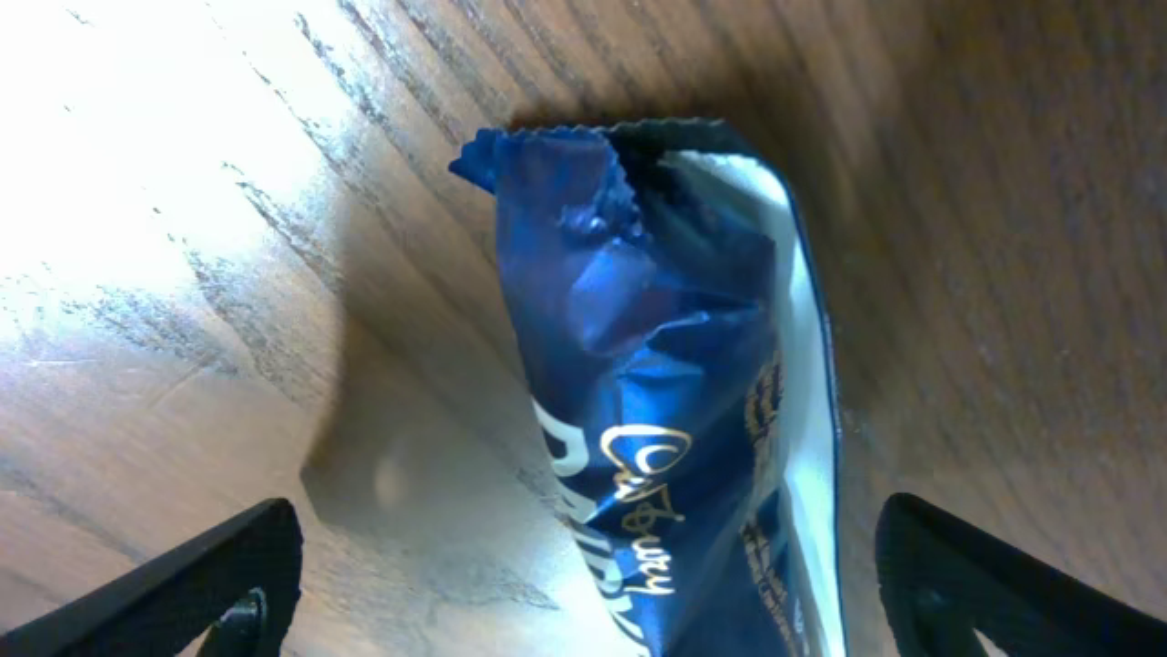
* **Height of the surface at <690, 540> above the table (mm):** 24
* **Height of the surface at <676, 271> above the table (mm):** 25
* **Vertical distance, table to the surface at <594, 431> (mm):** 26
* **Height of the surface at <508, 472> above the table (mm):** 0
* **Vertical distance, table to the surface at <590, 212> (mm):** 20
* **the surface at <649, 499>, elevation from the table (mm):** 25
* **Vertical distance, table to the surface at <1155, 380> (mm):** 0
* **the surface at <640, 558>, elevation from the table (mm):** 25
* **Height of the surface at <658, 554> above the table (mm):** 25
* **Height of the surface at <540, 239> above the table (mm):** 19
